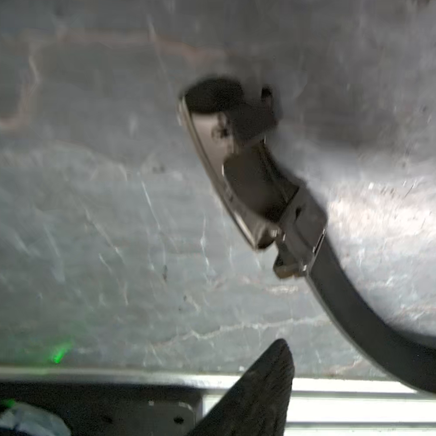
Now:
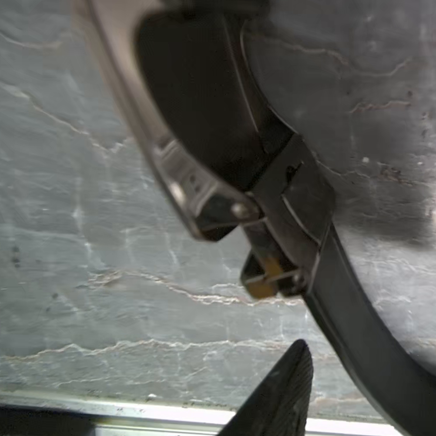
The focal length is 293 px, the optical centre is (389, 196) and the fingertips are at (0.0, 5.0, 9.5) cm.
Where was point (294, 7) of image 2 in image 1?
[322, 109]
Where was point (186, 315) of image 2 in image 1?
[264, 303]
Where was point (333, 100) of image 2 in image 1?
[348, 154]
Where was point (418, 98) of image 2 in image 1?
[398, 145]
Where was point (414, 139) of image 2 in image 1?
[398, 169]
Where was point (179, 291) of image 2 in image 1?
[261, 287]
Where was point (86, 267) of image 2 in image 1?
[205, 275]
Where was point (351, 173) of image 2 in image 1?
[363, 195]
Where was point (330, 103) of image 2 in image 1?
[346, 155]
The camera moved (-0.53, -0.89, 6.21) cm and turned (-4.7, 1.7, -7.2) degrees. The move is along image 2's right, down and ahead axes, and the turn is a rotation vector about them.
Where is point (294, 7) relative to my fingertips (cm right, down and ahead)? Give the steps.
In image 1: (322, 109)
Lens distortion: small
With the camera's turn undone = (322, 109) rotated by (4.7, -1.7, 7.2) degrees = (324, 73)
Parallax in y = 73 - 7 = 66 px
Pixels from centre = 73 - 196 = -123 px
Depth = (focal length * move down - pixels from centre * move ahead) / parallax = (293 * (-0.89) - (-123) * 6.21) / 66 = (-260.77 - (-763.83)) / 66 = 503.06 / 66 = 7.6 cm
Right of the camera ~ -2.5 cm
Down from the camera ~ -4.6 cm
Offset = (right, down, depth) - fingertips = (-2.5, -4.6, 7.6) - (0.0, 5.0, 9.5) = (-2.5, -9.6, -1.9) cm
If I closed now, would that point be between the fingertips? no
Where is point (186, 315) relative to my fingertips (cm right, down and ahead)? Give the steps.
In image 1: (264, 303)
Lens distortion: small
With the camera's turn undone = (264, 303) rotated by (4.7, -1.7, 7.2) degrees = (246, 261)
Parallax in x = 246 - 186 = 60 px
Pixels from centre = 246 - 389 = -143 px
Depth = (focal length * move right - pixels from centre * move ahead) / parallax = (293 * (-0.53) - (-143) * 6.21) / 60 = (-155.29 - (-888.03)) / 60 = 732.74 / 60 = 12.2 cm
Right of the camera ~ -8.5 cm
Down from the camera ~ 4.6 cm
Offset = (right, down, depth) - fingertips = (-8.5, 4.6, 12.2) - (0.0, 5.0, 9.5) = (-8.5, -0.4, 2.7) cm
If I closed now, would that point be between the fingertips? no
